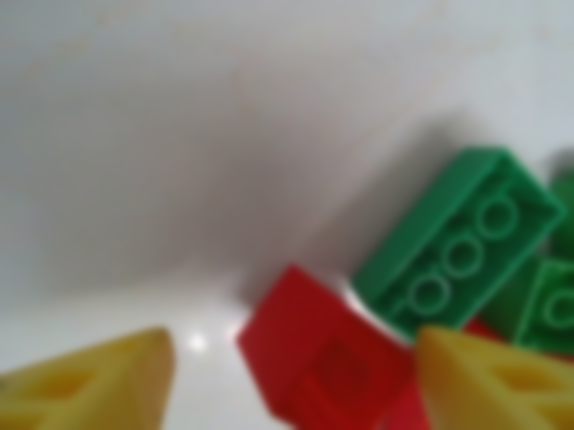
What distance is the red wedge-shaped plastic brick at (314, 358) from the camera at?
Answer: Roughly 0.095m
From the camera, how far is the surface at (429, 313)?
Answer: Roughly 0.116m
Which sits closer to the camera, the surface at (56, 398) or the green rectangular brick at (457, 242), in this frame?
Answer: The surface at (56, 398)
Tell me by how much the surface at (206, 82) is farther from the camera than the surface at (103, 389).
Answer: Roughly 0.050m
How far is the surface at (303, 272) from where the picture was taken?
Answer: Roughly 0.121m
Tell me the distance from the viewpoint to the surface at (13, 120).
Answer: Roughly 0.110m
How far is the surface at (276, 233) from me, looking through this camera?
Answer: Roughly 0.125m
